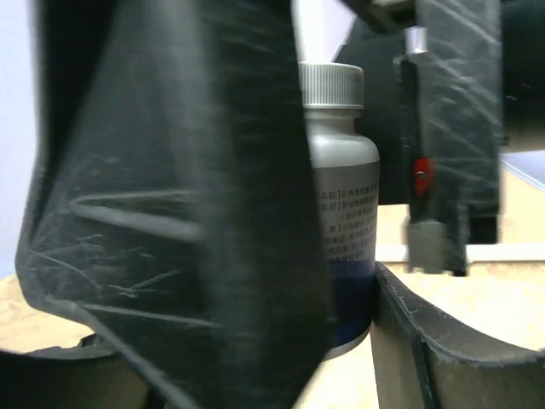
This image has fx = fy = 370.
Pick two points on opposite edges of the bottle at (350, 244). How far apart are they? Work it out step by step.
True size: about 8.4 cm
Opposite edges: (334, 63), (360, 343)
Size in the image = sqrt((360 - 334)^2 + (343 - 63)^2) = 281 px
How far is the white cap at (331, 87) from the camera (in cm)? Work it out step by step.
True size: about 1.2 cm
Opposite edges: (331, 109), (332, 63)
Size in the image = sqrt((332 - 331)^2 + (109 - 63)^2) = 46 px
Depth = focal length * true size / size in the image = 370 * 1.2 / 46 = 9.7 cm
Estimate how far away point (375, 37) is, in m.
0.133
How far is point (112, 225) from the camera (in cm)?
6.1
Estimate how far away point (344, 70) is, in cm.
9.9
